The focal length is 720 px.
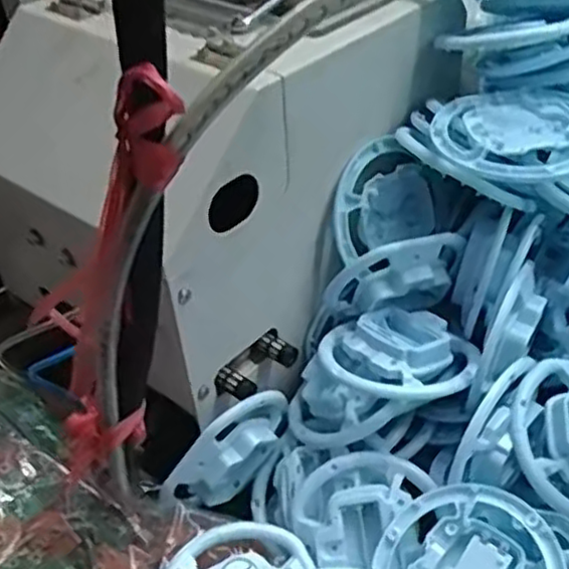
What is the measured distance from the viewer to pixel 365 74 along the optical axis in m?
0.455

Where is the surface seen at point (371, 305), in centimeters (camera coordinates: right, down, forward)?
(5.8, 1.4, 47.5)

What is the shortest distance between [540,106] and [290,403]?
0.257 metres

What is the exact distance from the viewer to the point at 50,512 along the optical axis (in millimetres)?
413

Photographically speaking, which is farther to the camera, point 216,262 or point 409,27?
point 409,27

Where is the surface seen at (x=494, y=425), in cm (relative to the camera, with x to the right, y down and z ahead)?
(12.5, 8.4, 41.9)

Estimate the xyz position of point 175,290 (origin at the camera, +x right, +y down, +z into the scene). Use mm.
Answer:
(-59, 3, 395)

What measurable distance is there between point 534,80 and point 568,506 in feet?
0.892

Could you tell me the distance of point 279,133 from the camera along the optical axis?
0.413 m

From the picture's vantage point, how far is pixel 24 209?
0.509m

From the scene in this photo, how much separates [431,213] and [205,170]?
21.0cm

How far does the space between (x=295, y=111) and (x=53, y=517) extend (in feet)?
0.880

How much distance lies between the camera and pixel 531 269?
18.13 inches

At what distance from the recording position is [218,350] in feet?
1.477

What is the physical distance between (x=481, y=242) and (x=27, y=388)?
0.305 meters

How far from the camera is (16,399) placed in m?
0.458

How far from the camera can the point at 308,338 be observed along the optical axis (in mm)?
514

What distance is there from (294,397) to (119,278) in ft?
0.923

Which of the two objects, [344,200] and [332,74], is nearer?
[332,74]

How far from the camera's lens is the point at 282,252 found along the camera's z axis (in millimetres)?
461

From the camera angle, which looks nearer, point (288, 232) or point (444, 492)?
point (444, 492)
